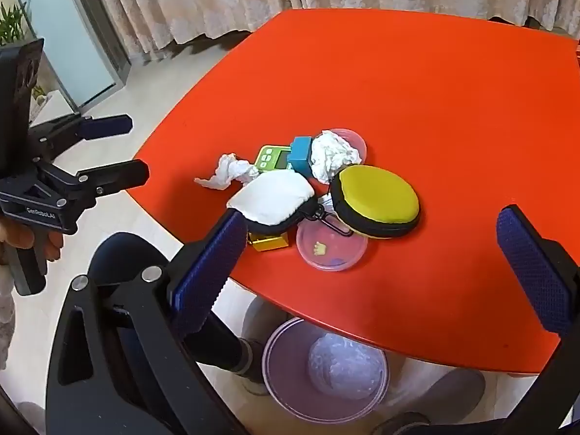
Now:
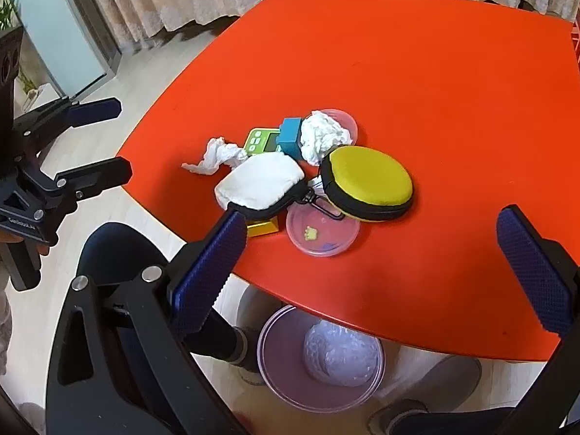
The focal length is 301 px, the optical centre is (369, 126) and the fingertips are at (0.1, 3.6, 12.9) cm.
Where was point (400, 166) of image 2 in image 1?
[407, 185]
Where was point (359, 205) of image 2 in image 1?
[367, 222]
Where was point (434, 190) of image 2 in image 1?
[439, 208]
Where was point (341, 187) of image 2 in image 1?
[350, 204]
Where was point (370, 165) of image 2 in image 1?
[378, 183]
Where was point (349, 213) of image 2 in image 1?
[358, 230]
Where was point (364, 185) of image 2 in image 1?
[372, 203]
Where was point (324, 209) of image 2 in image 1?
[334, 225]
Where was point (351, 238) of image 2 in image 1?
[359, 254]
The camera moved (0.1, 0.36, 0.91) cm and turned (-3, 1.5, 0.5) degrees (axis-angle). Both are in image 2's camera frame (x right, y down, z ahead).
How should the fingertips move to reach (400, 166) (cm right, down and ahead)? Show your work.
Match in image 1: (407, 185)
Lens distortion: small
Corrected for the turn = (407, 185) rotated by (3, -1.5, -0.5) degrees = (399, 168)
Disparity in y = 168 - 166 = 2 px, too small to triangulate
Depth by eye ≈ 26.0 cm
Right of the camera = (x - centre x) · depth / focal length = (400 - 369) · 26.0 / 301 = 2.7 cm
Down from the camera = (y - centre y) · depth / focal length = (166 - 126) · 26.0 / 301 = 3.5 cm
From the fingertips = (right, down, depth) - fingertips = (2.7, 3.5, 26.0) - (0.1, 3.6, 12.9) = (2.6, -0.1, 13.1) cm
Would closing now pinch that exact spot? no
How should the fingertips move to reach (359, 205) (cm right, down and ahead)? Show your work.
Match in image 1: (367, 222)
Lens distortion: small
Corrected for the turn = (367, 222) rotated by (3, -1.5, -0.5) degrees = (360, 205)
Disparity in x = 360 - 359 = 1 px, too small to triangulate
Depth by eye ≈ 21.2 cm
Right of the camera = (x - centre x) · depth / focal length = (359 - 369) · 21.2 / 301 = -0.7 cm
Down from the camera = (y - centre y) · depth / focal length = (205 - 126) · 21.2 / 301 = 5.6 cm
From the fingertips = (right, down, depth) - fingertips = (-0.7, 5.6, 21.2) - (0.1, 3.6, 12.9) = (-0.8, 2.0, 8.3) cm
Would closing now pinch that exact spot? no
